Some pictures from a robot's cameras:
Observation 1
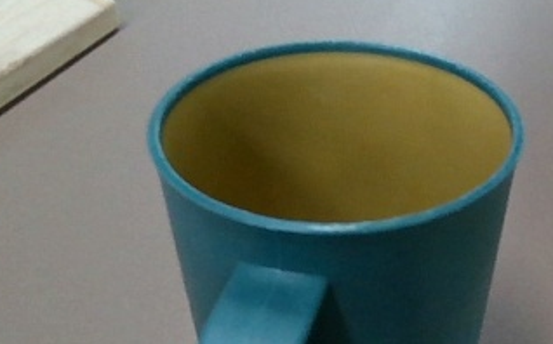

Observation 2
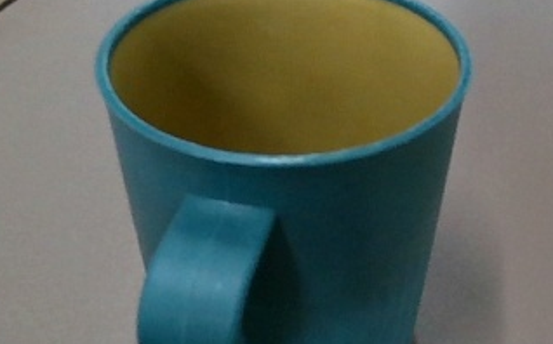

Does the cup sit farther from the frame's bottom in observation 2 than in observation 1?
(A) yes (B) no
A
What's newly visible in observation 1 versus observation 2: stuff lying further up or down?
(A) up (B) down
A
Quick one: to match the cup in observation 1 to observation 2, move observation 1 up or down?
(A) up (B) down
A
